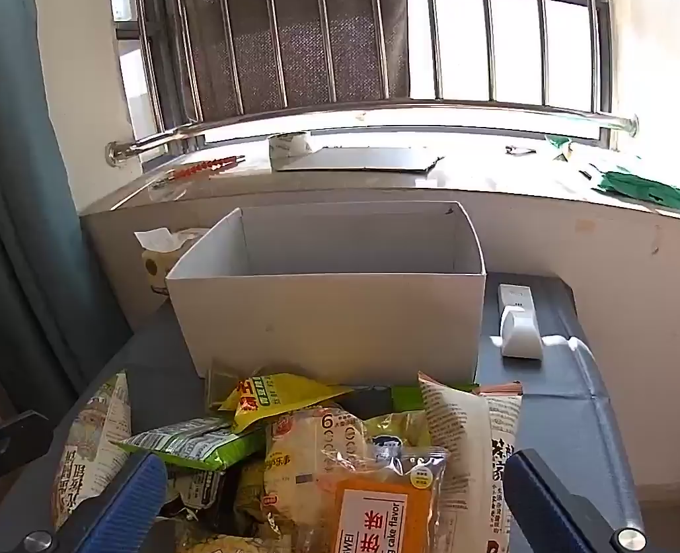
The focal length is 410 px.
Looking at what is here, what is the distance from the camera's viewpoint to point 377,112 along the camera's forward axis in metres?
0.977

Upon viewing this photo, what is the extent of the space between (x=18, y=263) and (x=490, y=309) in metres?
0.797

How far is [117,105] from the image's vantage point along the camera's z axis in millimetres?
850

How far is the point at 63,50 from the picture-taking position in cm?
63.4

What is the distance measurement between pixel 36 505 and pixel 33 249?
50.6cm

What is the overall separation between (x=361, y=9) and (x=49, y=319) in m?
0.954

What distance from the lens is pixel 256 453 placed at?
11.31 inches

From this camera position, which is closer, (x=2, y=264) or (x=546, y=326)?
(x=546, y=326)

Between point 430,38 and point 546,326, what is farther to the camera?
point 430,38

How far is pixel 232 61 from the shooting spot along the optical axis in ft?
3.091

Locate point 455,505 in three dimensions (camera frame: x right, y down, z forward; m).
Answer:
(0.067, 0.126, 0.196)

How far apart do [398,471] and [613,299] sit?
52.1 cm

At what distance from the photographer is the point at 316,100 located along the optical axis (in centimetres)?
95.7

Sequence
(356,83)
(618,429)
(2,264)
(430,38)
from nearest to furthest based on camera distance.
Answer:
(618,429)
(2,264)
(430,38)
(356,83)

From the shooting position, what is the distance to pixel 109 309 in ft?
2.491

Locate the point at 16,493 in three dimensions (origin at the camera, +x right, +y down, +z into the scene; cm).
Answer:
(-32.6, 20.1, 26.4)

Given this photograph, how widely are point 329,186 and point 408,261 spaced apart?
167 millimetres

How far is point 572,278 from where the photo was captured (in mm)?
544

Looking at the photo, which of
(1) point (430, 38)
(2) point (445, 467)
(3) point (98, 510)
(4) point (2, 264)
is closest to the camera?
(3) point (98, 510)

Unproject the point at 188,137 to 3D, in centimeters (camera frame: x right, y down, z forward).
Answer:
(-46.3, -44.5, 116.1)

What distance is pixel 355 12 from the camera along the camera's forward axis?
82.2cm

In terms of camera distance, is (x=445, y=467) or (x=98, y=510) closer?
(x=98, y=510)

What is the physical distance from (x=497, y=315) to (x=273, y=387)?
29.0 centimetres
